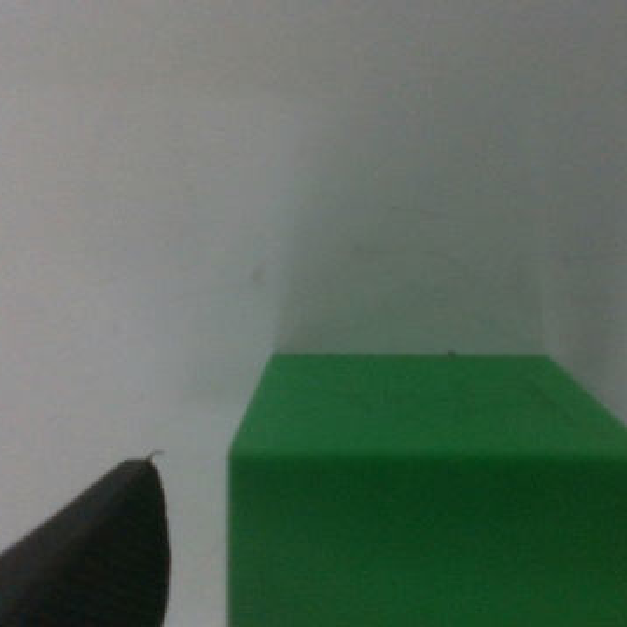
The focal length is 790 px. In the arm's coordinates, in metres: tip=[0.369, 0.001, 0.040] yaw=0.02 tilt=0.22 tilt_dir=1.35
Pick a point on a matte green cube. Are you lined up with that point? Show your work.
Matte green cube: at (434, 488)
Going straight down, the gripper lands at: (411, 506)
Gap right in the picture ≈ 0.002 m
Gap up in the picture ≈ 0.011 m
Picture right, in the arm's axes = (cos(yaw), sin(yaw)) = (cos(0.02), sin(0.02)) = (1.000, 0.020)
Picture up, in the arm's axes = (-sin(yaw), cos(yaw)) = (-0.020, 1.000)
Move = gap right × picture right + gap up × picture up = 0.002 × (1.000, 0.020) + 0.011 × (-0.020, 1.000) = (0.002, 0.011) m
Goal = tip + move = (0.369, 0.001) + (0.002, 0.011) = (0.371, 0.012) m
Distance to move = √(0.002² + 0.011²) = 0.011 m
Lined up (within 0.02 m)? 0.011 < 0.02, so yes
